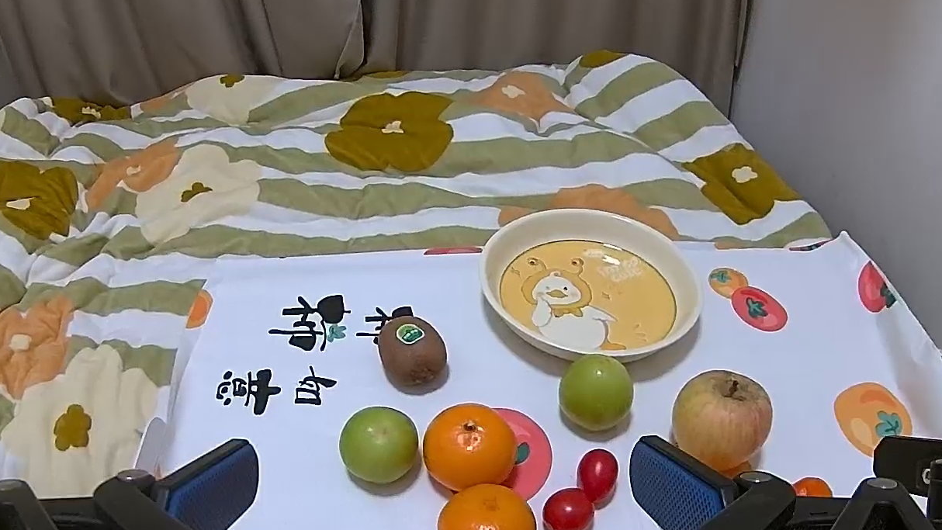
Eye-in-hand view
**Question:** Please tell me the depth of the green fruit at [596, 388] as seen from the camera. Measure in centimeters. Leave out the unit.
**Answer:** 39.1

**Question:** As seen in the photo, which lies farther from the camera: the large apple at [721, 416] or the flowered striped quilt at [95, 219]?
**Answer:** flowered striped quilt

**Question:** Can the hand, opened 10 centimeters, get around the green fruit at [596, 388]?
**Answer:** yes

